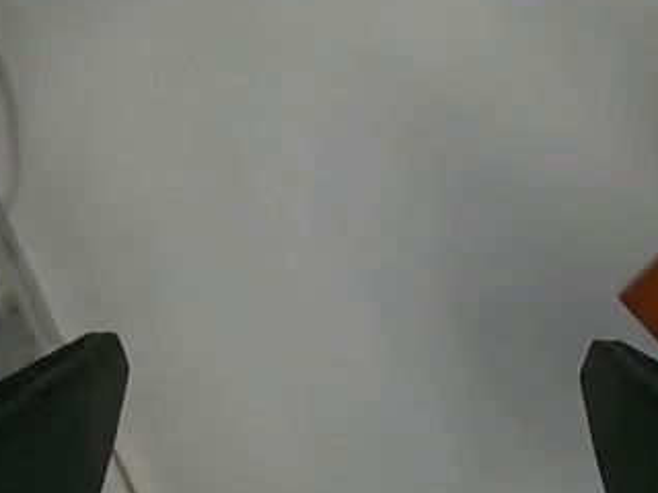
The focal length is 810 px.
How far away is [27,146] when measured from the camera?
53.2cm

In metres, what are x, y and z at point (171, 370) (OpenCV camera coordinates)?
(-0.084, 0.067, 0.439)

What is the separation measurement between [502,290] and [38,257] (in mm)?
316

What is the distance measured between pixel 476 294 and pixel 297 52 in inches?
6.09

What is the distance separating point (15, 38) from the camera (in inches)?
21.60

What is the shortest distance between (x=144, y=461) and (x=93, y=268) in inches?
4.63

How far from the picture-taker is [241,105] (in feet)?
1.39

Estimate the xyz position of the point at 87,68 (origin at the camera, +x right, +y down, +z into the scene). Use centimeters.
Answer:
(-14.8, -10.9, 50.1)

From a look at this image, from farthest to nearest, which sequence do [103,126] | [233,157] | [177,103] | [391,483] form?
[103,126] > [177,103] > [233,157] > [391,483]

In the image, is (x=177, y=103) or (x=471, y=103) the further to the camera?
(x=177, y=103)

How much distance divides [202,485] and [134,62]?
0.24m

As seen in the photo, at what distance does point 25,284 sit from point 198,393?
15.9cm

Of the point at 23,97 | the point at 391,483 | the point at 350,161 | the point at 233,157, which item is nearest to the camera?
the point at 391,483

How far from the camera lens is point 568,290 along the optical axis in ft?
1.03

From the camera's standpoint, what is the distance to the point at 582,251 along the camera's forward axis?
31.1cm

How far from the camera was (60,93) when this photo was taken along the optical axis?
20.26 inches

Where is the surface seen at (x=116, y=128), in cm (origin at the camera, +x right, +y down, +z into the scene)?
(-12.5, -7.0, 48.0)

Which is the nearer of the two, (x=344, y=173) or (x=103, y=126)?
(x=344, y=173)

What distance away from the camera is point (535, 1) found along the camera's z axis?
0.33 meters

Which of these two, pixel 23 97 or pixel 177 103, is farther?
pixel 23 97

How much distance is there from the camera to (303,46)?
0.40m

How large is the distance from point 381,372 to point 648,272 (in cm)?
18.0

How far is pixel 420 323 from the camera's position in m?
0.35
